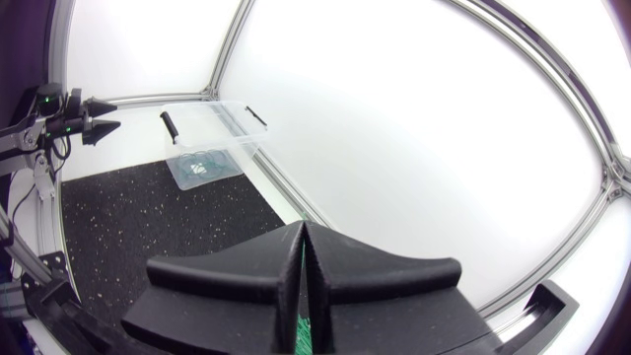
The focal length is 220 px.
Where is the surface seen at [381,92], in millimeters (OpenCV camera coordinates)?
(188, -187, 522)

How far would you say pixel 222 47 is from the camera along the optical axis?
32.76 inches

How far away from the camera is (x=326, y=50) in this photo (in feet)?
1.941

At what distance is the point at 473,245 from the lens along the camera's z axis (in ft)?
1.379

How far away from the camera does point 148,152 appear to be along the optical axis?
583 millimetres

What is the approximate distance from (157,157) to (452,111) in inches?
32.20

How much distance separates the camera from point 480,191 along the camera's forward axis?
1.321 feet

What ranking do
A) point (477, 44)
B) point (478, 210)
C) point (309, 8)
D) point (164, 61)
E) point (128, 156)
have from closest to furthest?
point (477, 44), point (478, 210), point (128, 156), point (309, 8), point (164, 61)

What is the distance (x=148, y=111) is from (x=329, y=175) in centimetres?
73.8

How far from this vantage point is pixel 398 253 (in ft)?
1.838

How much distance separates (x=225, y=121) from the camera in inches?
27.05

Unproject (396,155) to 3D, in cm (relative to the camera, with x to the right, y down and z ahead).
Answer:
(22.6, -2.8, 52.8)

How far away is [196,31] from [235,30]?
16.5 cm

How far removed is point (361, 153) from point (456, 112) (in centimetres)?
27.5

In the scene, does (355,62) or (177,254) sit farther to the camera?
(355,62)

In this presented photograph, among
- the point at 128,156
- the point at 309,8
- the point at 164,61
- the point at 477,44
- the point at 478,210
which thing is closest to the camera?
the point at 477,44

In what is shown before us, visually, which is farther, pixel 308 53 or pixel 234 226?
pixel 308 53

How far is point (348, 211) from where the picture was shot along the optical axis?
2.119 ft

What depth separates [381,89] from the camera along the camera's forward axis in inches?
20.46

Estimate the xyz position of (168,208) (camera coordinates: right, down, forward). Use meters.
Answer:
(-0.347, 0.106, 0.480)

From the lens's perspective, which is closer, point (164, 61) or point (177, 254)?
point (177, 254)

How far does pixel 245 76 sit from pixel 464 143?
2.622 feet

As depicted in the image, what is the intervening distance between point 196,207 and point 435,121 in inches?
24.62
